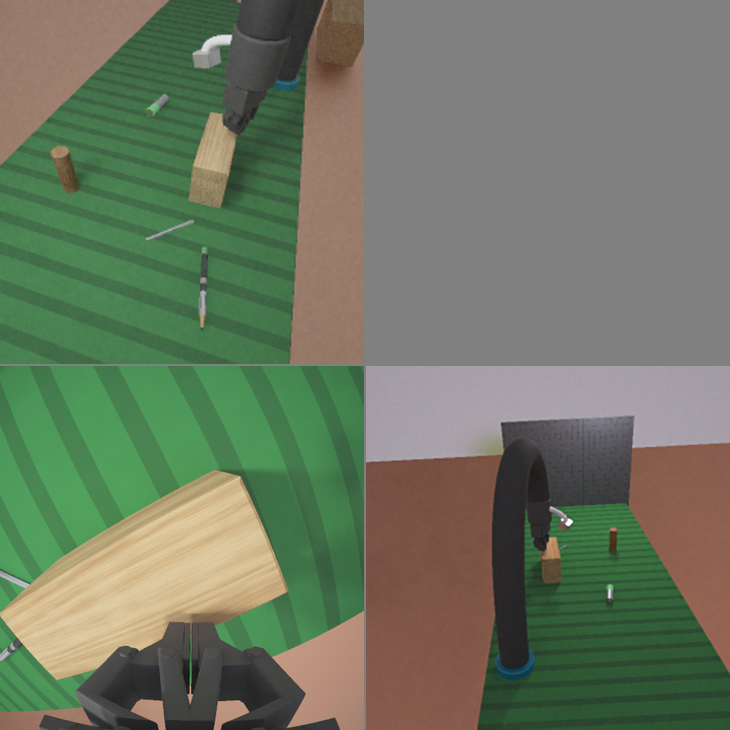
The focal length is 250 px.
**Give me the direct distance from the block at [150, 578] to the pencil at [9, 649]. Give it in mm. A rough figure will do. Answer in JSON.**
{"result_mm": 259}

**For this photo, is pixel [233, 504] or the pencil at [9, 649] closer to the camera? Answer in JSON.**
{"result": "pixel [233, 504]"}

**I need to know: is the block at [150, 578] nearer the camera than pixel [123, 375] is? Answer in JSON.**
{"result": true}

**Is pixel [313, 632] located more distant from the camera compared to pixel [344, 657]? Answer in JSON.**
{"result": false}

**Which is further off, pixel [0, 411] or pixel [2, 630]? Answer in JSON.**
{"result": "pixel [2, 630]"}

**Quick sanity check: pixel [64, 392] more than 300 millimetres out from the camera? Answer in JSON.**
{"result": false}

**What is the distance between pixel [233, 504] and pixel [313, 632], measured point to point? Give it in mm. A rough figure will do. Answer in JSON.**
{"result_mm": 202}

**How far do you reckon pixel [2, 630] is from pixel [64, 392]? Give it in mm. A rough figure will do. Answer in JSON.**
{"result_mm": 266}

